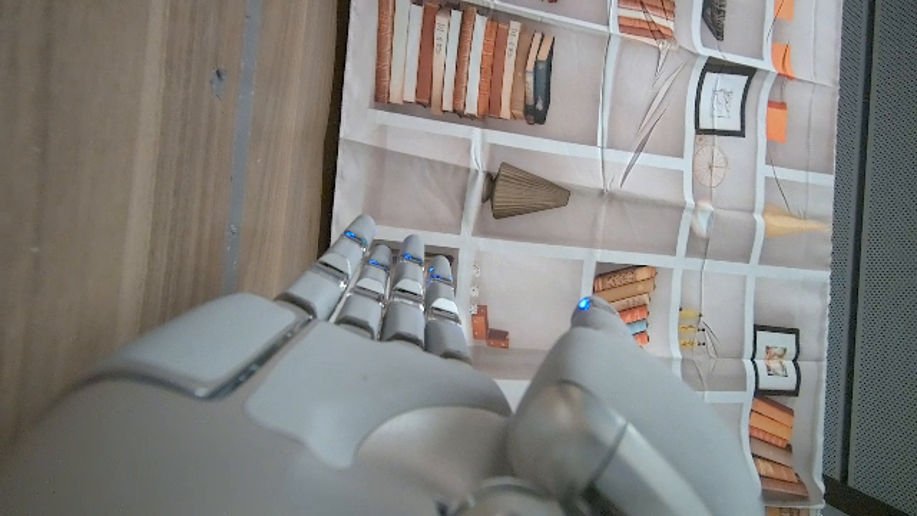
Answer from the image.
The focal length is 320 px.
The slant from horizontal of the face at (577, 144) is 90 deg.
